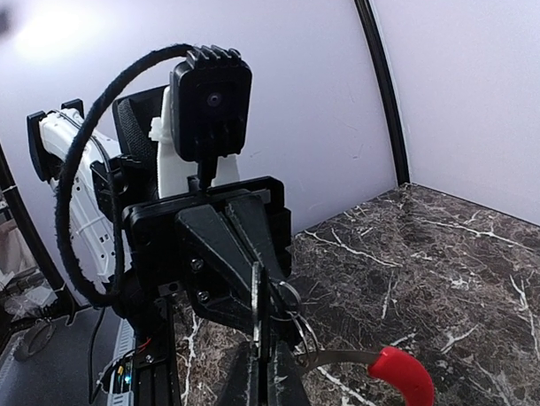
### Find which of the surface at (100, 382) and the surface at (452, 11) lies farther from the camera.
surface at (452, 11)

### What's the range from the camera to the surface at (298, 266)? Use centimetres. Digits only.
61.0

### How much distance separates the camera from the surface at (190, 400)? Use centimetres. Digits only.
35.7

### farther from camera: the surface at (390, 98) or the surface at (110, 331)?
surface at (390, 98)

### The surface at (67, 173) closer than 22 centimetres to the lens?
yes

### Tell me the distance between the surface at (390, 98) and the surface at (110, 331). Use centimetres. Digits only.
91.7

